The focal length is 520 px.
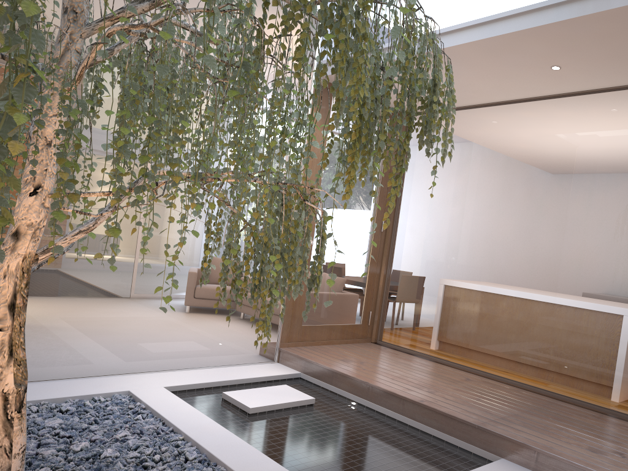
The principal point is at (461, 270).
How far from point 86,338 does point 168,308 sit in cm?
55

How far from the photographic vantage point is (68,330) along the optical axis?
348 cm

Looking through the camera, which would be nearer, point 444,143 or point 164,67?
point 164,67

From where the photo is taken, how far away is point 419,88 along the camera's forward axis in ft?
6.16

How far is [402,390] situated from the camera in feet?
12.3

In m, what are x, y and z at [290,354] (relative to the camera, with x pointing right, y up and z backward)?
(-1.48, -0.75, -4.58)

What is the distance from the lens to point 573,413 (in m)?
3.70

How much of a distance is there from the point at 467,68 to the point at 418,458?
9.33 ft

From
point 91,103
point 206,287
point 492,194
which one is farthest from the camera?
point 492,194

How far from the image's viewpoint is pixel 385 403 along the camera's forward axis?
3.74 m

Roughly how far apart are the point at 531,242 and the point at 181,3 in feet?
11.2

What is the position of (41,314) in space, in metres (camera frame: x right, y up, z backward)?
(-2.72, -0.29, -3.36)

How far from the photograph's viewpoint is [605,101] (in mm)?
4032

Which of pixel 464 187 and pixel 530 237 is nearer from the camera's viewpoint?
pixel 530 237

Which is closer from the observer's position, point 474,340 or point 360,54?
point 360,54

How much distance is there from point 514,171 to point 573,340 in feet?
5.13

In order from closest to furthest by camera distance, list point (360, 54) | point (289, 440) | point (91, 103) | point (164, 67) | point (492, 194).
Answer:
point (164, 67)
point (91, 103)
point (360, 54)
point (289, 440)
point (492, 194)

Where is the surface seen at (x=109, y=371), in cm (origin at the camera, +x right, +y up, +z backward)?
(-249, -72, -369)

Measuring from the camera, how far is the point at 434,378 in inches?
168

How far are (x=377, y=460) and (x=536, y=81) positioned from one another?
300cm

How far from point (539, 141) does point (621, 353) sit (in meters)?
1.89

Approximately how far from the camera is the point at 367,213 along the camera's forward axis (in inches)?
208

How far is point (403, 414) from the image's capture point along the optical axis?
142 inches
